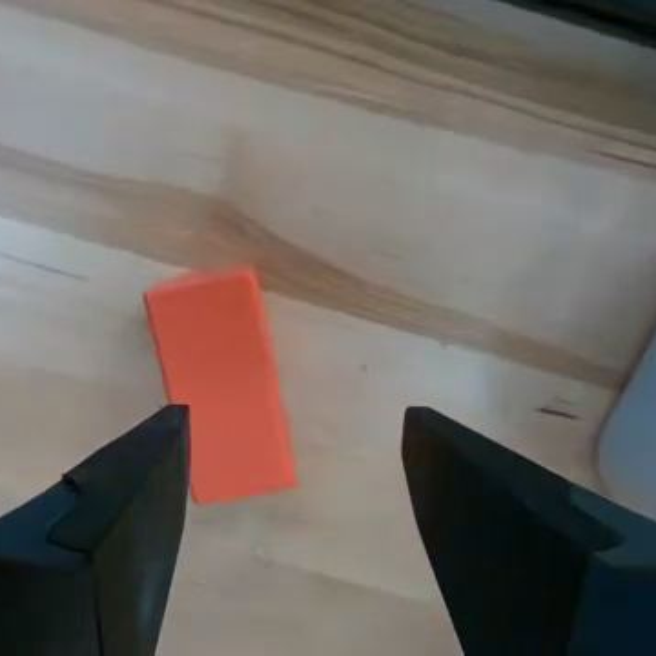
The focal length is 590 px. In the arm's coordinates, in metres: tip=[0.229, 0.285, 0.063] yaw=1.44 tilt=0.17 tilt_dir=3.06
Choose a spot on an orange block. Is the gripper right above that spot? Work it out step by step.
Orange block: pixel (206, 312)
Going straight down, the gripper lands at: (290, 353)
Gap right in the image: about -0.022 m
Gap up in the image: about 0.016 m
Image right, in the arm's axes = (cos(yaw), sin(yaw)) = (cos(1.44), sin(1.44)) = (0.130, 0.991)
Image up, in the arm's axes = (-sin(yaw), cos(yaw)) = (-0.991, 0.130)
Move = gap right * image right + gap up * image up = -0.022 * (0.130, 0.991) + 0.016 * (-0.991, 0.130) = (-0.019, -0.020) m
Goal = tip + move = (0.229, 0.285) + (-0.019, -0.020) = (0.210, 0.265) m
Distance to move = sqrt((-0.019)^2 + (-0.020)^2) = 0.028 m
Lined up (within 0.02 m)? 0.028 >= 0.02, so no
